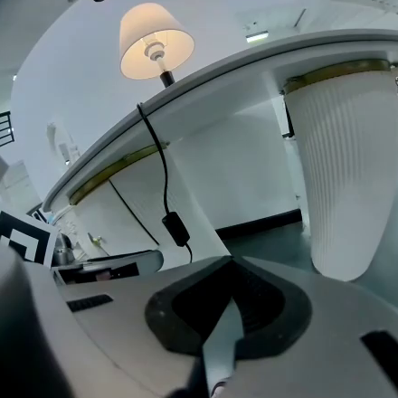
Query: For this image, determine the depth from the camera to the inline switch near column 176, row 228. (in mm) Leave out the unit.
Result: 231
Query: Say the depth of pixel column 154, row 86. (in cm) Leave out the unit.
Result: 59.5
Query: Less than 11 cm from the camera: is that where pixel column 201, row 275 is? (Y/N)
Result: Y
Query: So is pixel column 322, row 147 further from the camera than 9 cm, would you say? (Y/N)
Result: Y
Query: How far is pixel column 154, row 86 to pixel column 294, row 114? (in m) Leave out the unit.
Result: 0.707
